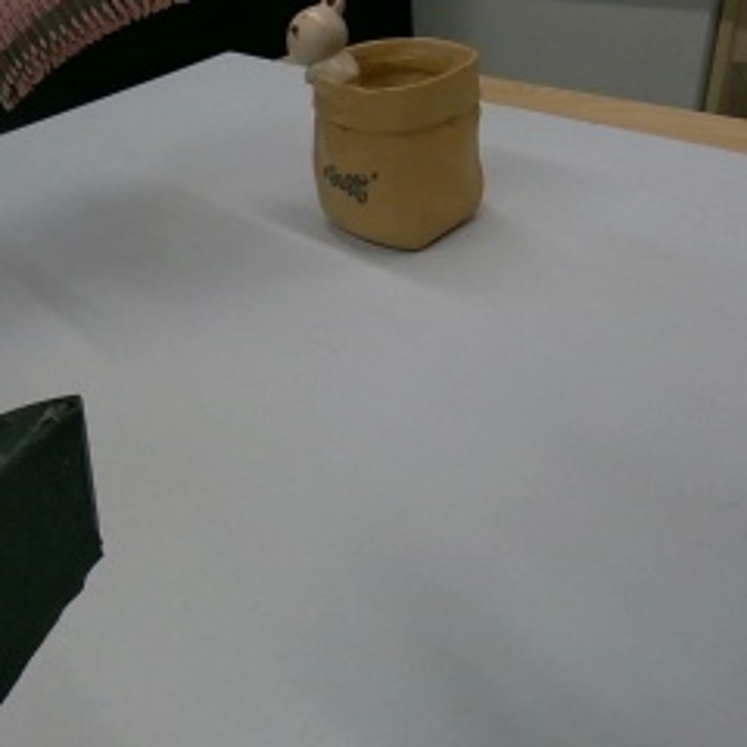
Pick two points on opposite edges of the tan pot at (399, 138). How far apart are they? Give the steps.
Physical size ≈ 7.5 cm
Edge pixels: (314, 147), (476, 142)
Size in pixels = sqrt((476 - 314)^2 + (147 - 142)^2) = 162 px
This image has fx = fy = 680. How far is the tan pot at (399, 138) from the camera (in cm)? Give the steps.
Distance = focal length * physical size / size in pixels = 680 * 7.5 / 162 = 31.5 cm
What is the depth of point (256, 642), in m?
0.180
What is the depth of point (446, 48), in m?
0.314
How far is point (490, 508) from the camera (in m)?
0.203
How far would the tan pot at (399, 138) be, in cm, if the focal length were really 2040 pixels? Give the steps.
Distance = focal length * physical size / size in pixels = 2040 * 7.5 / 162 = 94.4 cm
